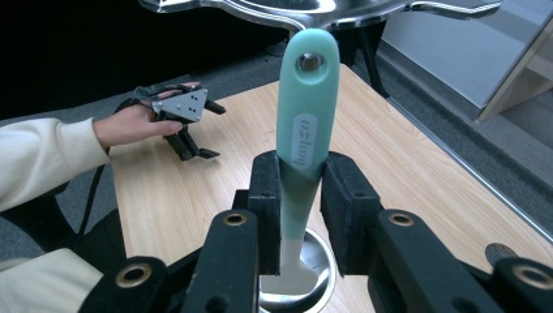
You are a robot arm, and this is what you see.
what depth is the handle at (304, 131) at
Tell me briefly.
From the viewpoint of this photo, the handle at (304, 131) is 0.091 m away.
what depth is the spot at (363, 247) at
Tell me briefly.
From the viewpoint of this photo, the spot at (363, 247) is 0.078 m away.
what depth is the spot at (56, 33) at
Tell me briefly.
From the viewpoint of this photo, the spot at (56, 33) is 1.165 m away.
